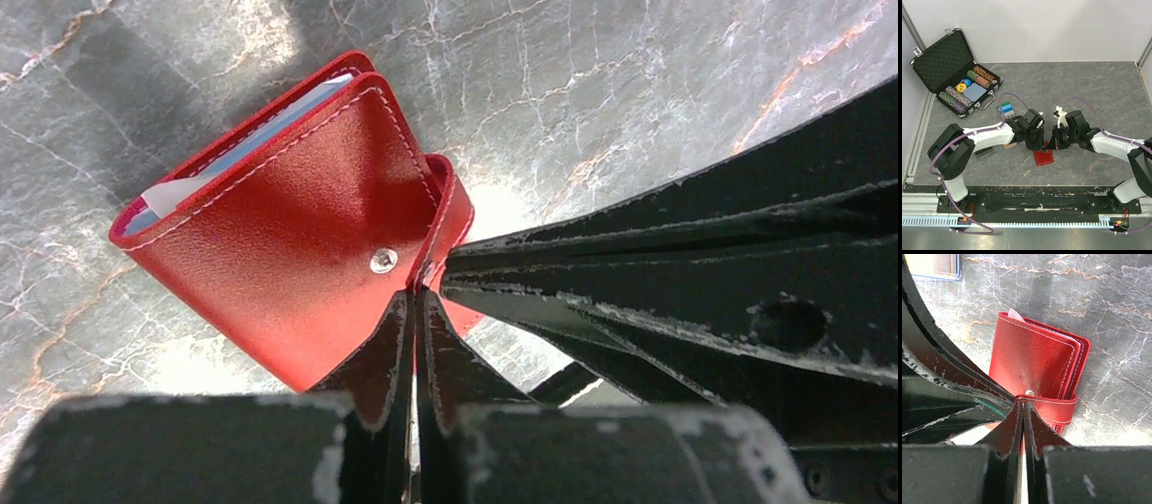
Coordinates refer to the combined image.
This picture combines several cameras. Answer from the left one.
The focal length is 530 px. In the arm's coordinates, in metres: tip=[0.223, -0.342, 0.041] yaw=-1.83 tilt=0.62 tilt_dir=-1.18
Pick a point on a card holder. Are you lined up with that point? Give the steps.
Card holder: at (289, 230)
Going straight down, the gripper lands at: (367, 251)
Error right in the image ≈ -0.030 m
Error up in the image ≈ 0.028 m
Image right, in the arm's axes = (cos(yaw), sin(yaw)) = (cos(-1.83), sin(-1.83)) = (-0.256, -0.967)
Image up, in the arm's axes = (-sin(yaw), cos(yaw)) = (0.967, -0.256)
Move = error right · image right + error up · image up = -0.030 · (-0.256, -0.967) + 0.028 · (0.967, -0.256) = (0.035, 0.022) m
Goal = tip + move = (0.223, -0.342) + (0.035, 0.022) = (0.258, -0.320) m
Distance to move = √(0.035² + 0.022²) = 0.041 m
Lined up (within 0.02 m)? 0.041 ≥ 0.02, so no
